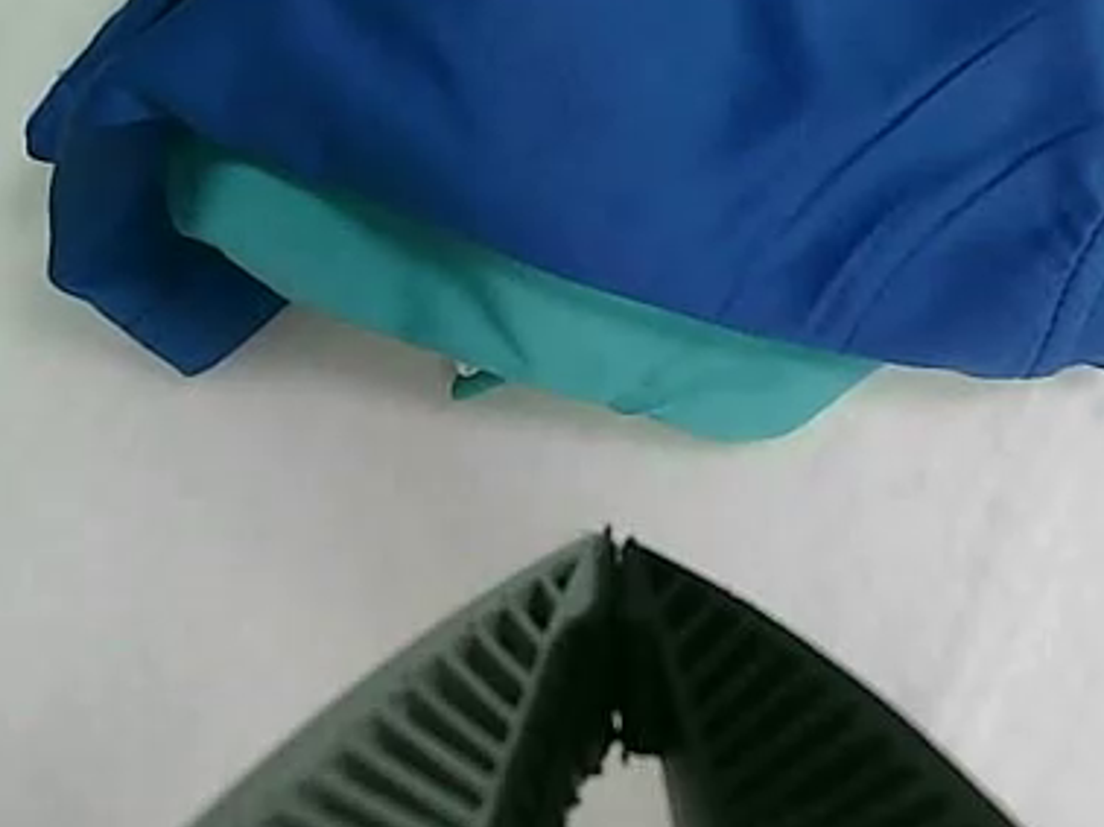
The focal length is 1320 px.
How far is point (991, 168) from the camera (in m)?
0.261
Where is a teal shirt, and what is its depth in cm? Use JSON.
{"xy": [603, 349], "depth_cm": 27.5}
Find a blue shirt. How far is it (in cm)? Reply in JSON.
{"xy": [752, 7], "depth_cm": 26.0}
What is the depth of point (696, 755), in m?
0.100
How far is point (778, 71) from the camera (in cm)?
26.0
